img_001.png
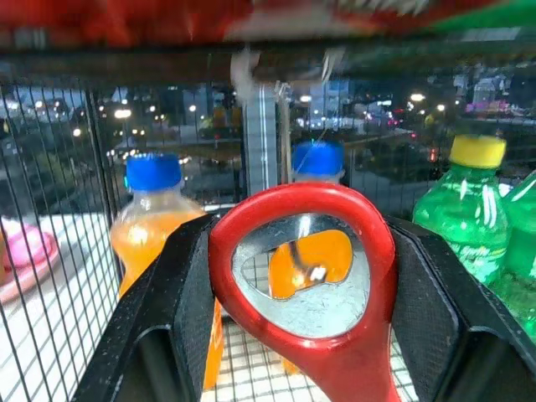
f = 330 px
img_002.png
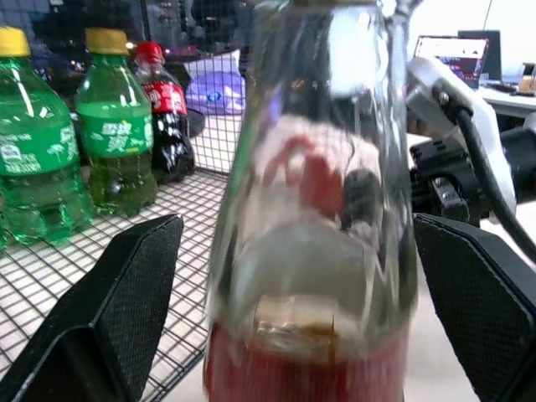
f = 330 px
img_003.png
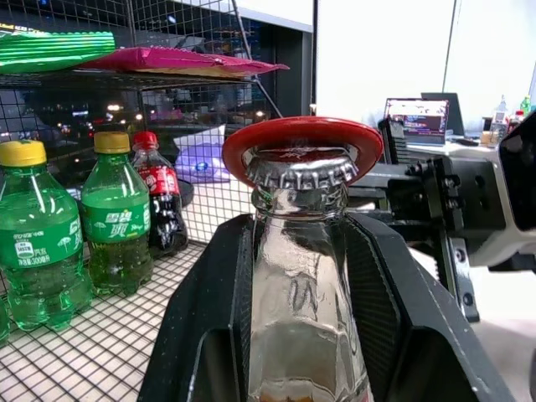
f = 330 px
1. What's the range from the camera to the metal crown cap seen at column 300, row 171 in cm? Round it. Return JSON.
{"answer_cm": 8}
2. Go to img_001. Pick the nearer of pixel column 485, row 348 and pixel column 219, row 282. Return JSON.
{"answer": "pixel column 485, row 348"}
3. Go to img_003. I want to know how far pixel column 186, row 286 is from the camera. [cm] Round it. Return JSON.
{"answer_cm": 7}
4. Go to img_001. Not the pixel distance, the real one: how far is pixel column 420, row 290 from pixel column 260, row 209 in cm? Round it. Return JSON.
{"answer_cm": 4}
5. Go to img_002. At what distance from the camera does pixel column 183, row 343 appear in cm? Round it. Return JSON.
{"answer_cm": 19}
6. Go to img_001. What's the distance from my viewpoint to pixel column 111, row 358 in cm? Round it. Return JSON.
{"answer_cm": 6}
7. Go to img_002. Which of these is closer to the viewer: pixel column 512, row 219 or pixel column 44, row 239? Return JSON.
{"answer": "pixel column 512, row 219"}
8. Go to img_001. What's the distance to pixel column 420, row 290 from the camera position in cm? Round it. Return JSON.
{"answer_cm": 7}
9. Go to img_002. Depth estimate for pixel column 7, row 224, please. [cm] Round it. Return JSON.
{"answer_cm": 25}
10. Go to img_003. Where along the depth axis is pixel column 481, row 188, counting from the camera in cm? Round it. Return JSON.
{"answer_cm": 16}
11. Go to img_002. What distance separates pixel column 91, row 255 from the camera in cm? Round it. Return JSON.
{"answer_cm": 26}
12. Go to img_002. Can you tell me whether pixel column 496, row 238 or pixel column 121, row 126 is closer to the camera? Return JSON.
{"answer": "pixel column 496, row 238"}
